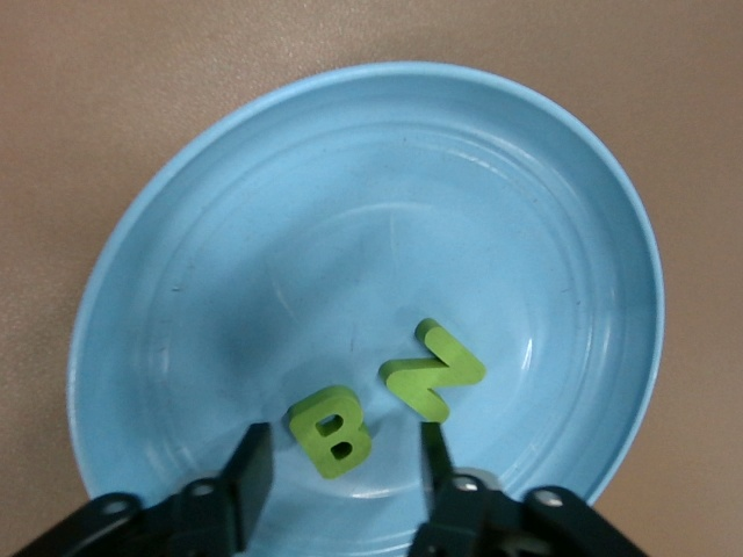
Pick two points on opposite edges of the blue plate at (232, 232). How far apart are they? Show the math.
Actual span ≈ 18.8 cm
Edge pixels: (79, 309), (664, 309)
Span in the image = 664 − 79 = 585 px
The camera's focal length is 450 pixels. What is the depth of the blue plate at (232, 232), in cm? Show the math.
Depth = focal length × actual span / span in the image = 450 × 18.8 / 585 = 14.5 cm
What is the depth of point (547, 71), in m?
0.156
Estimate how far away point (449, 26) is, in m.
0.144
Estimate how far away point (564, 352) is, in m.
0.181
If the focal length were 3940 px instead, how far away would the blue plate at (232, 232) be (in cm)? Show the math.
Depth = focal length × actual span / span in the image = 3940 × 18.8 / 585 = 126.6 cm
